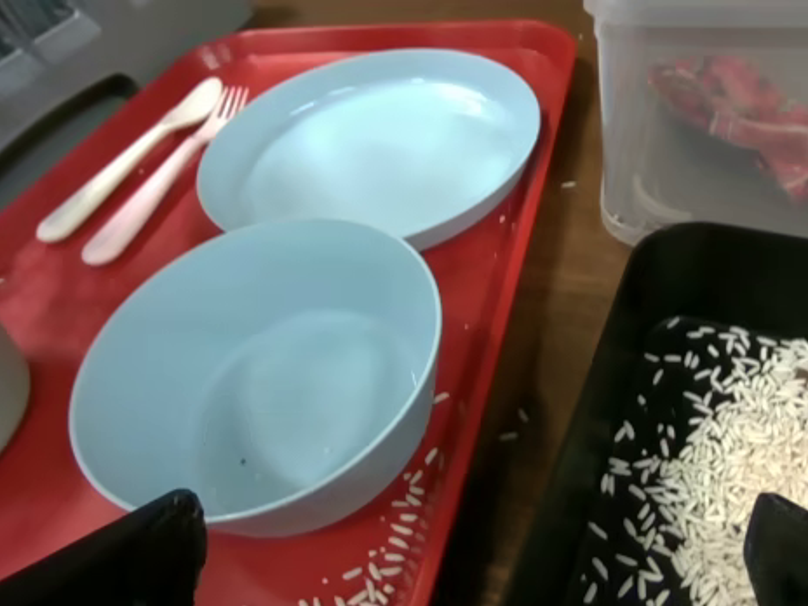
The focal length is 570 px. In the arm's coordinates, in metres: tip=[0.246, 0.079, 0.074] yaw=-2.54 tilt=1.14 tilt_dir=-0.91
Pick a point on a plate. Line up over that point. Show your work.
Plate: at (385, 141)
Going straight down, the gripper lands at: (499, 596)
Error right in the image ≈ -0.065 m
Error up in the image ≈ 0.254 m
Image right, in the arm's axes = (cos(yaw), sin(yaw)) = (cos(-2.54), sin(-2.54)) = (-0.824, -0.566)
Image up, in the arm's axes = (-sin(yaw), cos(yaw)) = (0.566, -0.824)
Move = error right × image right + error up × image up = -0.065 × (-0.824, -0.566) + 0.254 × (0.566, -0.824) = (0.197, -0.173) m
New position = tip + move = (0.246, 0.079) + (0.197, -0.173) = (0.443, -0.094) m
Length of the move = √(0.197² + (-0.173)²) = 0.262 m
Already lined up (within 0.02 m)? 0.262 ≥ 0.02, so no
